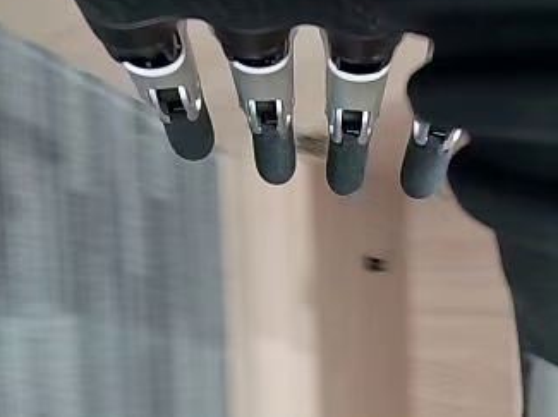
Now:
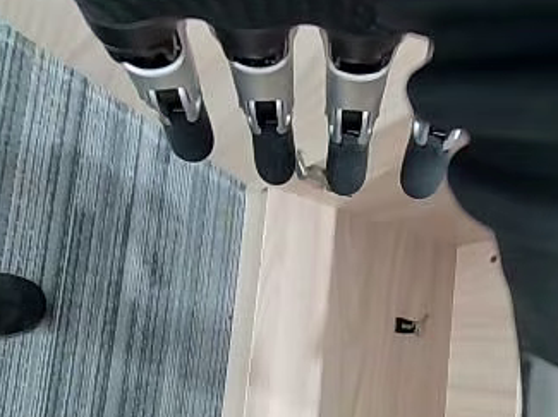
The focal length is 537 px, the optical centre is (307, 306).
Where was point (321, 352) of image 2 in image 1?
[315, 303]
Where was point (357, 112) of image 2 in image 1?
on the gripper
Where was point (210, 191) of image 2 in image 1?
hidden
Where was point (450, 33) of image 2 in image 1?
on the gripper
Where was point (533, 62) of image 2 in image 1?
on the gripper
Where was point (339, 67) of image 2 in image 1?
on the gripper
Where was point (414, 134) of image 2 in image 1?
on the gripper
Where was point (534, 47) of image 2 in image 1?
on the gripper
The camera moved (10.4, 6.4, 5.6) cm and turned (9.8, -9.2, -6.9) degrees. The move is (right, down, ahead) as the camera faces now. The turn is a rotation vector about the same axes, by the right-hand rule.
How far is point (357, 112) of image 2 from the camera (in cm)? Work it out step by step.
Match in image 1: it moves with the camera, so can't triangulate
Estimated depth ≈ 16.0 cm
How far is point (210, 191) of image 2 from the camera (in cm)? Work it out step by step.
Match in image 1: hidden, so can't triangulate
Estimated depth ≈ 69.0 cm
